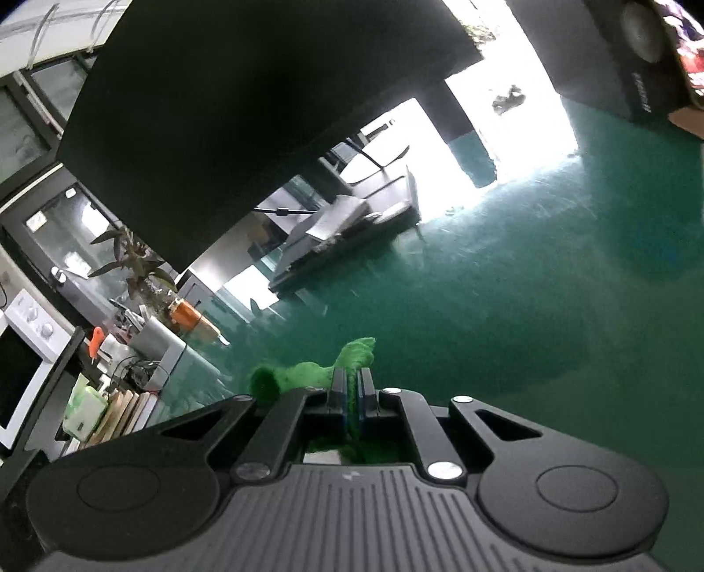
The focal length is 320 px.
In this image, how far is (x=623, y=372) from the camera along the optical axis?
0.332 feet

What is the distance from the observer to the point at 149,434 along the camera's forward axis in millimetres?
60

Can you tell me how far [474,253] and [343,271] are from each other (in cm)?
15.0

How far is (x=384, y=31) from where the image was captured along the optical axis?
0.228 meters

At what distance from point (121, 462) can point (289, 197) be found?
2.050 meters

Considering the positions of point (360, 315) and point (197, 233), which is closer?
point (360, 315)

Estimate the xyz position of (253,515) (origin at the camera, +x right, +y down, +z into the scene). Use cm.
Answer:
(-1.5, 3.4, 4.2)

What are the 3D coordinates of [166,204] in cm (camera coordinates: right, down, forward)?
(-24.9, -12.8, 38.9)

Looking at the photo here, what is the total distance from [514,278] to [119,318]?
2.060 ft

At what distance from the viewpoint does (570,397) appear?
0.114m

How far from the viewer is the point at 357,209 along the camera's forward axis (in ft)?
1.260

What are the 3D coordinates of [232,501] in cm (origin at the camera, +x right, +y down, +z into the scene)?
(-1.9, 3.4, 4.5)

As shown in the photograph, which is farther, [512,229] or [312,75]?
[312,75]

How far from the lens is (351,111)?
29.6 cm

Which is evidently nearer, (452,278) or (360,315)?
(452,278)

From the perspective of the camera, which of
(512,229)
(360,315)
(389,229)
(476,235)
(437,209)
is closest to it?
(512,229)

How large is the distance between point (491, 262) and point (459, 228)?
2.40 inches

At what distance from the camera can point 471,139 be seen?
0.374 m

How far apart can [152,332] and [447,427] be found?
57.8 centimetres

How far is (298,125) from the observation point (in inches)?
12.25

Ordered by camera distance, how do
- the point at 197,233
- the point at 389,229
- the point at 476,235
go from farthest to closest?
the point at 197,233
the point at 389,229
the point at 476,235

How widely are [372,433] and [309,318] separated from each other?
0.232 meters

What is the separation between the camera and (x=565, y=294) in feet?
0.489
